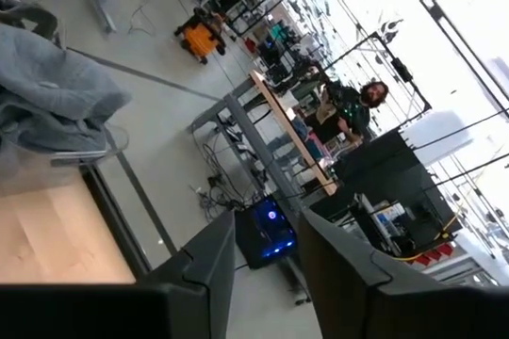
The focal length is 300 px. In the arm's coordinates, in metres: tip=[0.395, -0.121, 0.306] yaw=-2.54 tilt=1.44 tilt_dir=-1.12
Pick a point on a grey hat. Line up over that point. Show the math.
Grey hat: pixel (26, 85)
Going straight down, the gripper lands: below the image
Error right in the image ≈ -0.132 m
Error up in the image ≈ 0.186 m
Image right, in the arm's axes = (cos(yaw), sin(yaw)) = (cos(-2.54), sin(-2.54)) = (-0.824, -0.566)
Image up, in the arm's axes = (-sin(yaw), cos(yaw)) = (0.566, -0.824)
Move = error right × image right + error up × image up = -0.132 × (-0.824, -0.566) + 0.186 × (0.566, -0.824) = (0.214, -0.079) m
New position = tip + move = (0.395, -0.121) + (0.214, -0.079) = (0.609, -0.200) m
Distance to move = √(0.214² + (-0.079)²) = 0.228 m
Lined up to begin with (within 0.02 m)? 0.228 ≥ 0.02, so no
